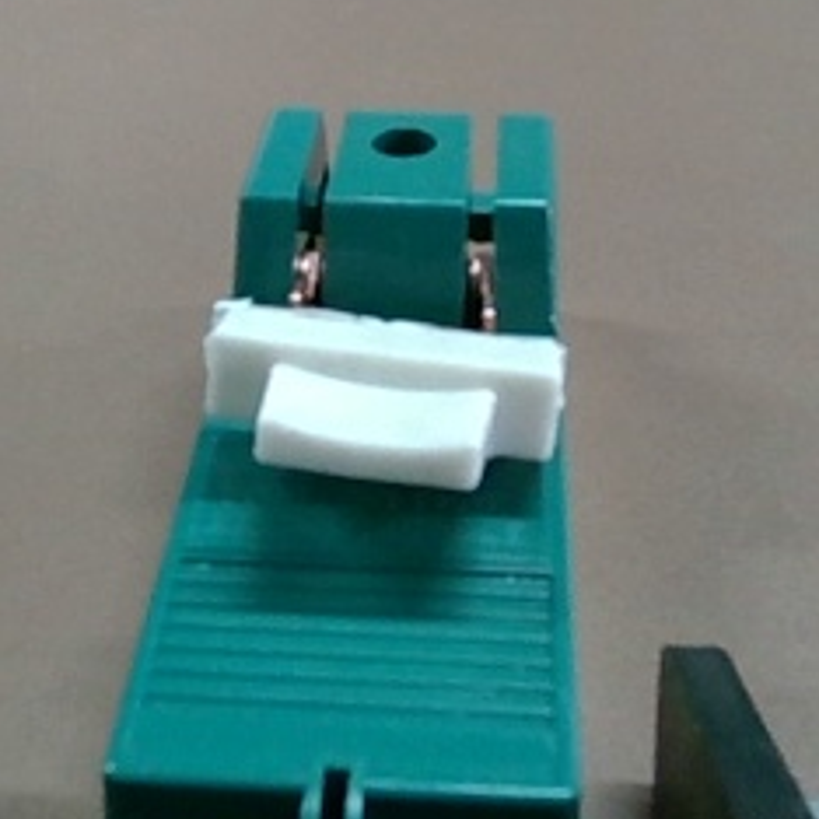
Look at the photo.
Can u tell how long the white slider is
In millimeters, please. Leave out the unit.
37
